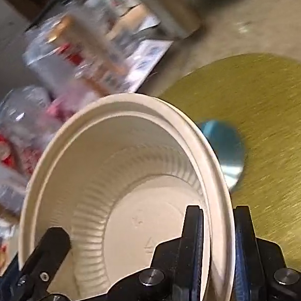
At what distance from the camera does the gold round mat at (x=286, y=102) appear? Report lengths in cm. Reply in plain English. Seen from the camera, the gold round mat at (x=286, y=102) lies at a depth of 30.7 cm.
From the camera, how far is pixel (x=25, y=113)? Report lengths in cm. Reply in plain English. Seen from the camera, pixel (x=25, y=113) lies at a depth of 52.5 cm.
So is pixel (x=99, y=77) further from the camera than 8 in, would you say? Yes.
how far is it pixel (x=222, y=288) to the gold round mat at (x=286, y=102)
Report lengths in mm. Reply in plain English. The segment joining pixel (x=222, y=288) and the gold round mat at (x=286, y=102) has a length of 259 mm.
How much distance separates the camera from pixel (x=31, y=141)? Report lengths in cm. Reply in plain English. Measured from the camera, pixel (x=31, y=141) is 57.9 cm away.
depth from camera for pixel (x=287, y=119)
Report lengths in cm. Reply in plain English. In this image, the depth of pixel (x=287, y=119) is roughly 29.6 cm.
